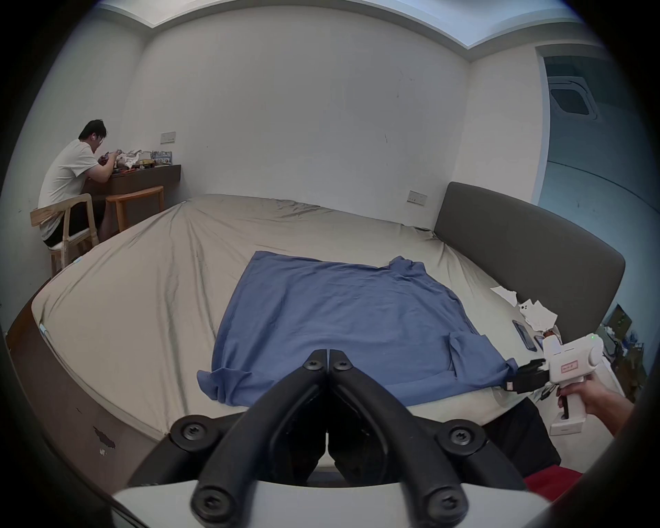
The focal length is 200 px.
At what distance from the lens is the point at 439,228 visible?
1494mm

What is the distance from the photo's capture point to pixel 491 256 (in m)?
0.928

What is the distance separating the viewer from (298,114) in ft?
3.703

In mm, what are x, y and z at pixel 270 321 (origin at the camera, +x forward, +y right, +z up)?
(376, -123, -116)

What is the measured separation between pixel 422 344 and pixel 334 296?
0.249 m

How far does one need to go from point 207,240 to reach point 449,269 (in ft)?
3.544

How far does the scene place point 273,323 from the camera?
37.5cm

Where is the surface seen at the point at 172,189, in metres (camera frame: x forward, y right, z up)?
(1.196, -1.309, 0.629)

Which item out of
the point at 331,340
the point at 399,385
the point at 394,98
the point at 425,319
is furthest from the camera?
the point at 394,98

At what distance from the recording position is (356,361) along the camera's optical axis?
336 millimetres

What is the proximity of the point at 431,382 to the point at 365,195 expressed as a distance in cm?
139.4

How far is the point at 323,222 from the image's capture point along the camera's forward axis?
1115mm

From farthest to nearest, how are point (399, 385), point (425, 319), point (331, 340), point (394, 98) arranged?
point (394, 98) → point (425, 319) → point (331, 340) → point (399, 385)

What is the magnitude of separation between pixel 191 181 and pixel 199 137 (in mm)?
371

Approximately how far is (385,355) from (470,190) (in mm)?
1405

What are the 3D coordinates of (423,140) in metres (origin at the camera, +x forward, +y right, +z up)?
(1.253, 0.750, 1.004)

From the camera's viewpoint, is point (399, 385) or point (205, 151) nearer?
point (399, 385)

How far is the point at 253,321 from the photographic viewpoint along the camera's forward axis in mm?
368

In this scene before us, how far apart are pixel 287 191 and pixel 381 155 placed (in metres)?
0.775

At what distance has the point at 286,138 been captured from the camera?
1.208m

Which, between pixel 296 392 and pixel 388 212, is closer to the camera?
pixel 296 392

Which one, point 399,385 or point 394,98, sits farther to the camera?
point 394,98

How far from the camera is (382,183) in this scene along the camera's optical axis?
1.418m
